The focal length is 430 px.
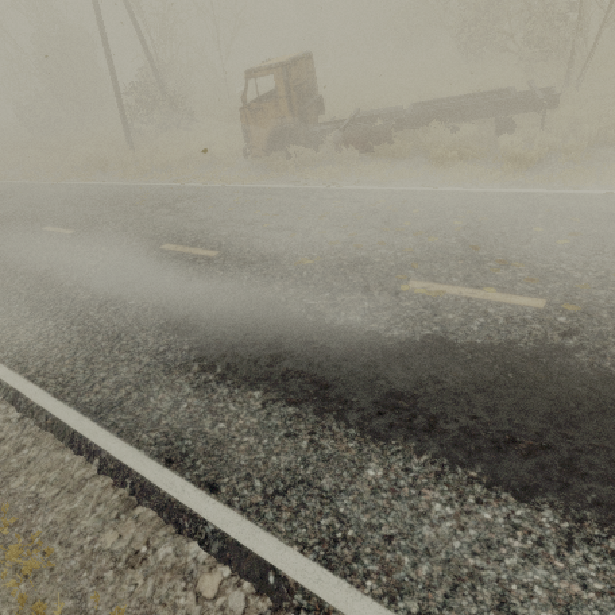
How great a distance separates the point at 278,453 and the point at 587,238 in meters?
4.94

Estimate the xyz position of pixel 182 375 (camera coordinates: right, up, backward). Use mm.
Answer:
(-1470, -798, -4886)

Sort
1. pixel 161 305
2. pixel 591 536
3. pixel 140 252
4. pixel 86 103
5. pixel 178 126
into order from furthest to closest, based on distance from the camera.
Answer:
1. pixel 86 103
2. pixel 178 126
3. pixel 140 252
4. pixel 161 305
5. pixel 591 536

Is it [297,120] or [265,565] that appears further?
[297,120]

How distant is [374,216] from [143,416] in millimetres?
5247

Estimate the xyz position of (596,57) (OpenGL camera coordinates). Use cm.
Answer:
(949, 825, -1578)

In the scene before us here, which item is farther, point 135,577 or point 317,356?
point 317,356

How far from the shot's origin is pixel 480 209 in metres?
7.37

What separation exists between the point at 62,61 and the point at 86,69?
1.71 meters

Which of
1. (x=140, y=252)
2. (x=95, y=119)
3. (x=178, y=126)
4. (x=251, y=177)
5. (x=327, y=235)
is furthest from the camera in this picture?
(x=95, y=119)

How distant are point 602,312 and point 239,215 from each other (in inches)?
259

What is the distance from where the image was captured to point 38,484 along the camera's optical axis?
160 inches

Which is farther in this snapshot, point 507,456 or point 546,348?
point 546,348

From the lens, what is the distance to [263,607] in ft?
9.47

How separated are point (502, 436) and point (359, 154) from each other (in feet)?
32.8

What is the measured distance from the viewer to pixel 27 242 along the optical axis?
10180 mm

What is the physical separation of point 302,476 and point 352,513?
52 cm

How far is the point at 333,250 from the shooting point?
688 centimetres

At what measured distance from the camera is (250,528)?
10.7 feet

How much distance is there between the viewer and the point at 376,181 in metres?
10.1

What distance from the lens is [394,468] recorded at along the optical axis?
3.48 meters

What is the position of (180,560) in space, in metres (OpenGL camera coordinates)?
(-1.02, -2.00, -3.24)

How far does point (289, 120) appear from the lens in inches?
471
